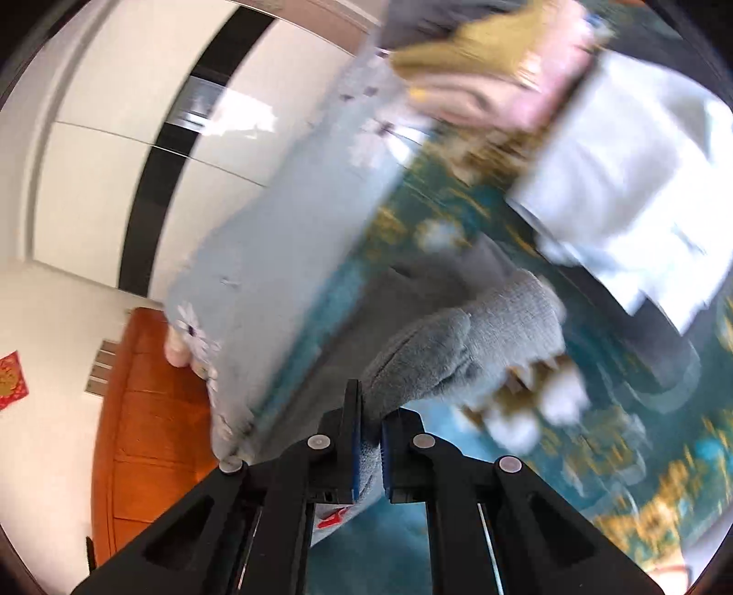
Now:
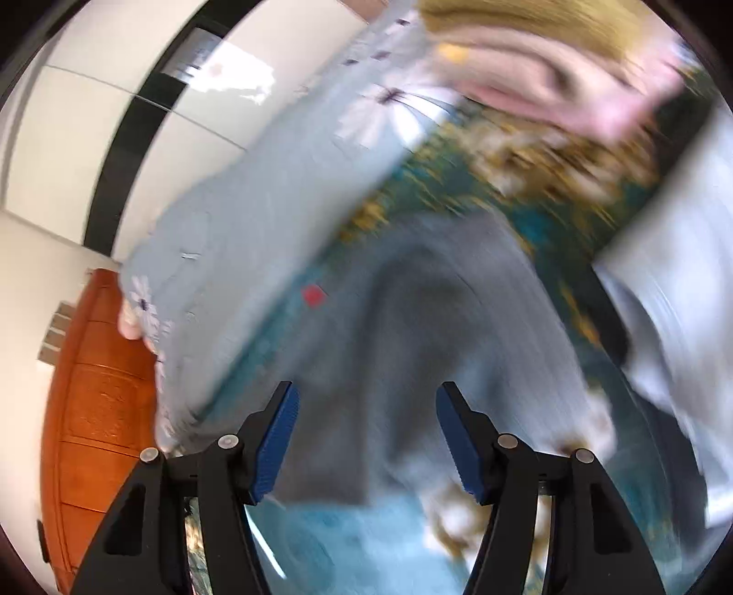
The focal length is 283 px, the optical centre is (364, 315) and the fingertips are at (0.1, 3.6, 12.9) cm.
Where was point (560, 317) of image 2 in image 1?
[514, 248]
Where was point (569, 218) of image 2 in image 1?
[509, 188]
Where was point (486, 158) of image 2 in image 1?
[455, 162]
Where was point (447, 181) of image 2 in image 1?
[433, 184]
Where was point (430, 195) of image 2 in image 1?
[423, 195]
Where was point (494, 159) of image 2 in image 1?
[460, 161]
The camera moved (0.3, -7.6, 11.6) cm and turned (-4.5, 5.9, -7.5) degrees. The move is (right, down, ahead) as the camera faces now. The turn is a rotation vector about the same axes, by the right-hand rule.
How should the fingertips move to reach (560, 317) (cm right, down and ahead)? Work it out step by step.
In image 1: (514, 248)
Lens distortion: too large to triangulate
Depth by eye ~ 16.0 cm
Right of the camera ~ 13.5 cm
Down from the camera ~ 0.1 cm
Offset = (right, down, depth) - fingertips = (13.5, 0.1, 16.0) - (0.1, 3.6, 12.9) = (13.4, -3.5, 3.1) cm
Between the fingers? no
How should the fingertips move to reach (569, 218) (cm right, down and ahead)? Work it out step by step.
In image 1: (509, 188)
Lens distortion: too large to triangulate
Depth by eye ~ 16.7 cm
Right of the camera ~ 15.8 cm
Down from the camera ~ -7.5 cm
Offset = (right, down, depth) - fingertips = (15.8, -7.5, 16.7) - (0.1, 3.6, 12.9) = (15.7, -11.1, 3.8) cm
Between the fingers? no
